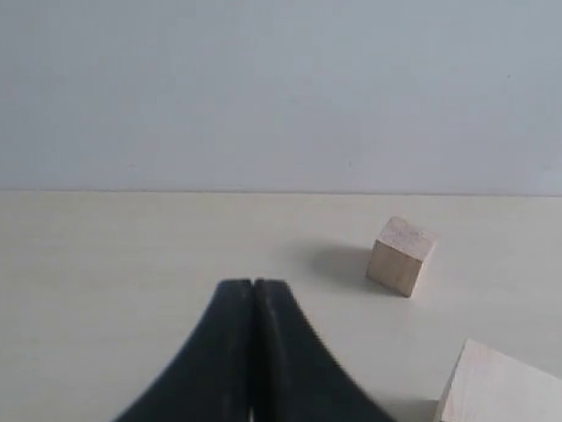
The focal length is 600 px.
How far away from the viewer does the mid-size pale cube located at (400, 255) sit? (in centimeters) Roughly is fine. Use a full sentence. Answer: From where the picture was taken, the mid-size pale cube located at (400, 255) is about 59 cm away.
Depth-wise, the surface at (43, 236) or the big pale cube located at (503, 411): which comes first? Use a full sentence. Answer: Between the surface at (43, 236) and the big pale cube located at (503, 411), the one that comes first in depth is the big pale cube located at (503, 411).
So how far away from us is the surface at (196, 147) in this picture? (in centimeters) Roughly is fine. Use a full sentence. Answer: The distance from the camera to the surface at (196, 147) is 66 cm.
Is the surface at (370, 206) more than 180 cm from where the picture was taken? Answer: No.
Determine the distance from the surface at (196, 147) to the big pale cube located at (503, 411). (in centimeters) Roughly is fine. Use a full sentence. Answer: The segment joining the surface at (196, 147) and the big pale cube located at (503, 411) has a length of 39 cm.
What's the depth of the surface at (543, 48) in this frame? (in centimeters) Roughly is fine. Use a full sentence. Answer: In camera coordinates, the surface at (543, 48) has a depth of 64 cm.
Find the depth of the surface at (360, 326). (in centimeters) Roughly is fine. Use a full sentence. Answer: The surface at (360, 326) sits 57 cm from the camera.
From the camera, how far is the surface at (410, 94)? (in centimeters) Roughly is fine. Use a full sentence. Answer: The camera is separated from the surface at (410, 94) by 66 cm.
